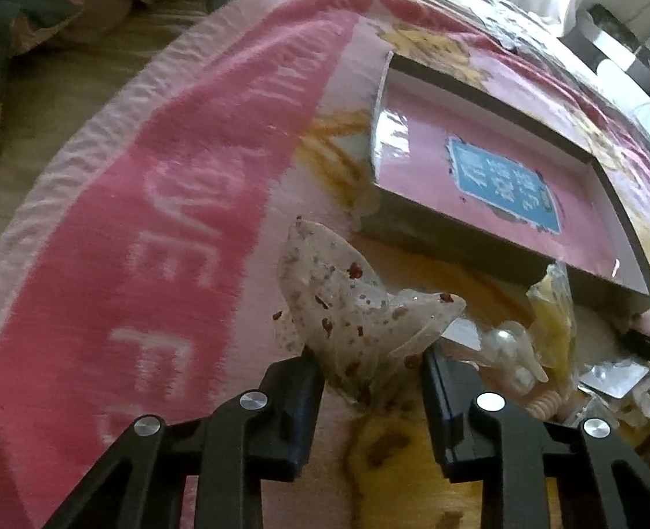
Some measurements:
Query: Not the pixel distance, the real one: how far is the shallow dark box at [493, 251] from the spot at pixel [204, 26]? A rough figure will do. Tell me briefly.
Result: I get 33 centimetres.
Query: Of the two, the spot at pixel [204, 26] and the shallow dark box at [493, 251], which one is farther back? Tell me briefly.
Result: The spot at pixel [204, 26] is further away.
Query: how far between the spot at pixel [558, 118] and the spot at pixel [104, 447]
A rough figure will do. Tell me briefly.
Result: approx 70 centimetres
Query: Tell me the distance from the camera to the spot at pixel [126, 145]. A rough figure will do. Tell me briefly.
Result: It's roughly 21 centimetres from the lens.
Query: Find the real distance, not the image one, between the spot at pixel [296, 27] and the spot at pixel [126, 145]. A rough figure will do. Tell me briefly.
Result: About 28 centimetres apart.
